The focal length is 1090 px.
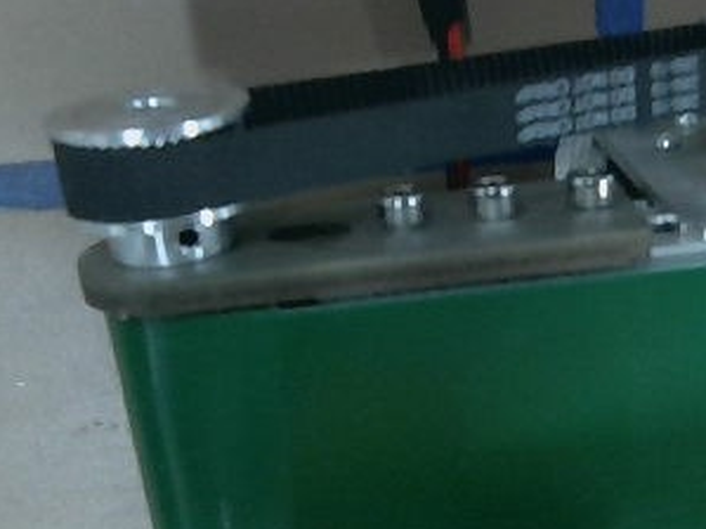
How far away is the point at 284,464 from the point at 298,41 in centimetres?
8.7

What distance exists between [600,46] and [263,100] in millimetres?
58

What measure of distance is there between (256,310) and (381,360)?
2.0 centimetres

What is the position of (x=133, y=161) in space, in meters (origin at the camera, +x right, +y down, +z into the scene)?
(-0.029, -0.013, 0.150)

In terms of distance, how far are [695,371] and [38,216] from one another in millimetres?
133

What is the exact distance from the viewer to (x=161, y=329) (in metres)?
0.158

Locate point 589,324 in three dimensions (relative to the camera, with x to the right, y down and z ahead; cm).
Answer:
(3.5, 0.9, 16.1)

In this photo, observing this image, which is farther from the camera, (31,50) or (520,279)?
(31,50)

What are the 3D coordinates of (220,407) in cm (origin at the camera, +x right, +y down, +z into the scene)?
(-1.9, 2.1, 16.3)

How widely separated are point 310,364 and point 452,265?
0.025m

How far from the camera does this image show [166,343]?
15.9 cm

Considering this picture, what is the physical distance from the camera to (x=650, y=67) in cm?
16.9

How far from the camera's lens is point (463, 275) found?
0.512 feet

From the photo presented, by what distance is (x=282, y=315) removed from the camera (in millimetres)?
157

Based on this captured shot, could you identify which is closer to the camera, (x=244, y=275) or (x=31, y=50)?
(x=244, y=275)

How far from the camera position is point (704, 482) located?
6.80 inches

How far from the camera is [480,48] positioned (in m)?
0.215

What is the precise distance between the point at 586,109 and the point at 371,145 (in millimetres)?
35

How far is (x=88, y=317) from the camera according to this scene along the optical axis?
0.236m

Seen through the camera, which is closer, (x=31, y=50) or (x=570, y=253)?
(x=570, y=253)

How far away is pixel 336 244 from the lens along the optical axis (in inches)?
6.30
